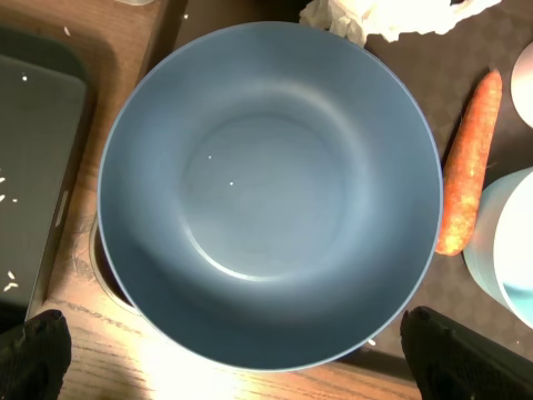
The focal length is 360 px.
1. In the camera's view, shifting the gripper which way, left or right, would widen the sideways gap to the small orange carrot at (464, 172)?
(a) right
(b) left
b
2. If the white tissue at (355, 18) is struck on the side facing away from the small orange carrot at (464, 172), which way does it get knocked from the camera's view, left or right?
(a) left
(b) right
b
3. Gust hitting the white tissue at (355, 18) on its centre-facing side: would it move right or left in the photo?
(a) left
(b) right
b
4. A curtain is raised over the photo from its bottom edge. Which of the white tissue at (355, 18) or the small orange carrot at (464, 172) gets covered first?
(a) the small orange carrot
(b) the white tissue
a
